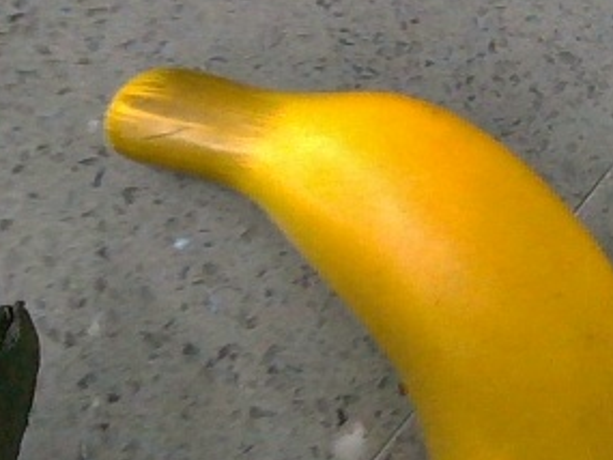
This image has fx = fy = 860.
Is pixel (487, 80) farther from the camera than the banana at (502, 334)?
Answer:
Yes
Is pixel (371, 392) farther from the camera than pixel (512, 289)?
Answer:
Yes
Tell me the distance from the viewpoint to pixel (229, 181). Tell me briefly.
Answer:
Estimated at 142mm.
